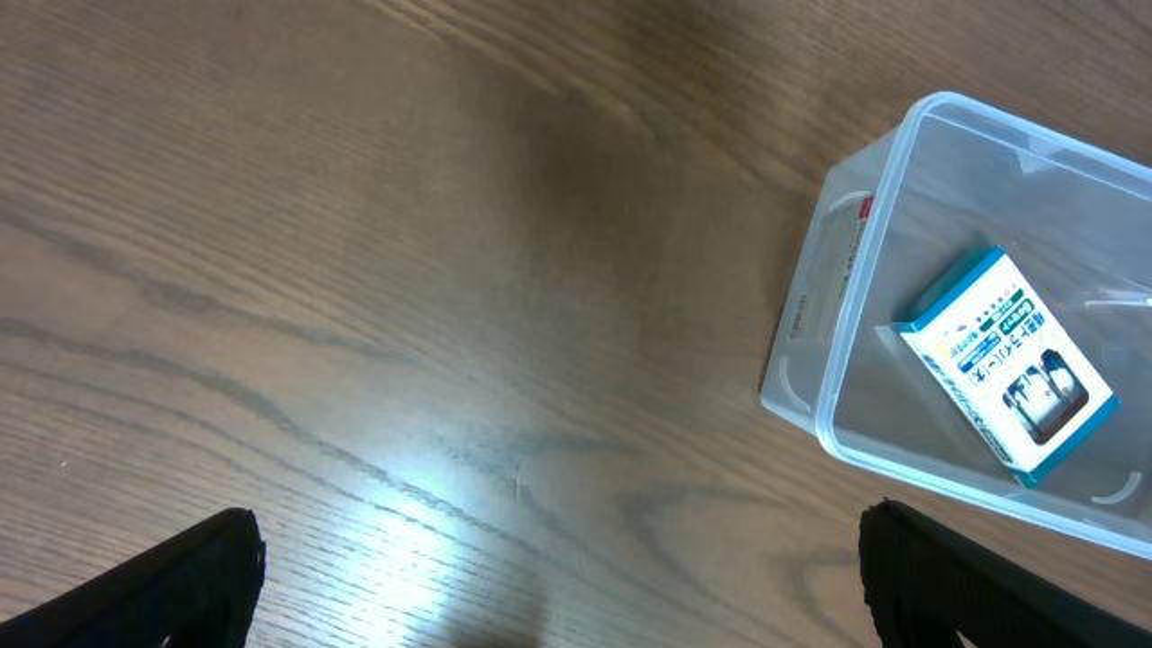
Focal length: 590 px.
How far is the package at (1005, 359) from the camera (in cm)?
37.0
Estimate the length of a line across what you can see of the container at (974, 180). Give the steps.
Actual size ≈ 18.1 cm
Edges: (947, 494), (1062, 135)
Apparent size = sqrt((1062 - 947)^2 + (494 - 135)^2) = 377 px
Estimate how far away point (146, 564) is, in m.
0.072
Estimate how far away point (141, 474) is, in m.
0.327
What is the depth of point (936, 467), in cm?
38.4
